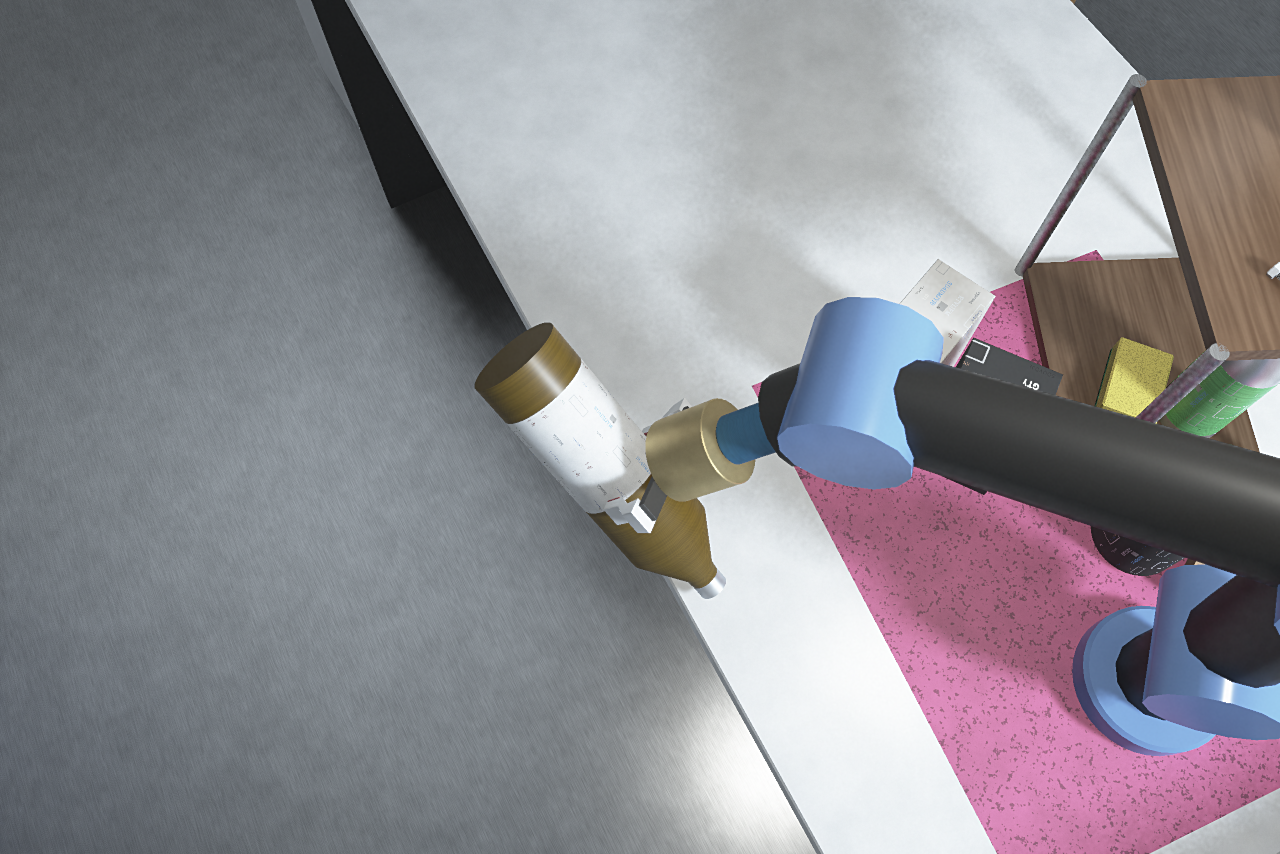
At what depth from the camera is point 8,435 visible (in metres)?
2.085

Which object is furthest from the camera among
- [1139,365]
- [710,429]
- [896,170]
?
[896,170]

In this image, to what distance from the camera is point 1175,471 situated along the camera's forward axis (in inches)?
25.96

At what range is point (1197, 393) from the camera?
1018mm

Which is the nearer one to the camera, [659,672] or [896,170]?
[896,170]

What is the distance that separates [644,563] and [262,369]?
144.2 centimetres

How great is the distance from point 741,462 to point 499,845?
1.180 metres

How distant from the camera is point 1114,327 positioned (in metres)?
1.135

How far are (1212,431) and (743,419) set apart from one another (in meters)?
0.542

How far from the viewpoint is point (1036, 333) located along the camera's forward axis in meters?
1.147

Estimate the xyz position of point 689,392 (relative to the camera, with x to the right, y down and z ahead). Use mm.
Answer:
(54, -38, 1124)

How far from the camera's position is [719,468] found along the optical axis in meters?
0.859

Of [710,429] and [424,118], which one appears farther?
[424,118]

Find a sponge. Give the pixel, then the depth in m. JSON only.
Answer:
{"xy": [1133, 377], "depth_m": 1.078}

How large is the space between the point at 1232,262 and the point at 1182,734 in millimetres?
429

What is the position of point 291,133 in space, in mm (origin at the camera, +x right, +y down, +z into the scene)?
(-807, -679, 2388)

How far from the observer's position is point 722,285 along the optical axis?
1178 millimetres

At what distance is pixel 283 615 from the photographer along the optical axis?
1934 mm
